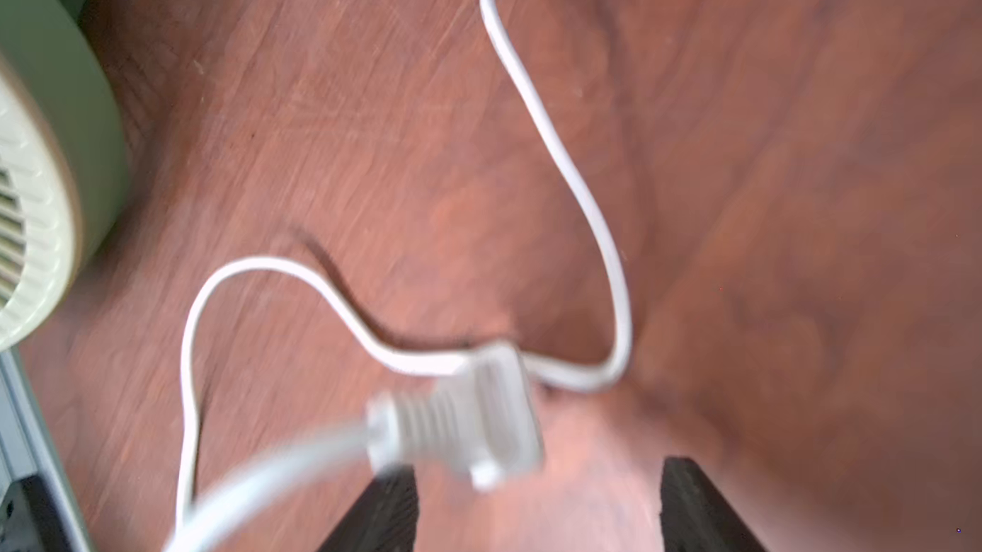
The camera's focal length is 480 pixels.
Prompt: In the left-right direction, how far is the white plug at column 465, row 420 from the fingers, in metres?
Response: Left by 0.020 metres

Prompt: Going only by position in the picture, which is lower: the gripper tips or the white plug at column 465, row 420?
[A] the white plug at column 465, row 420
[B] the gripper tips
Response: B

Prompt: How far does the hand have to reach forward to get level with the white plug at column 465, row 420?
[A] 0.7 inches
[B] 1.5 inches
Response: A

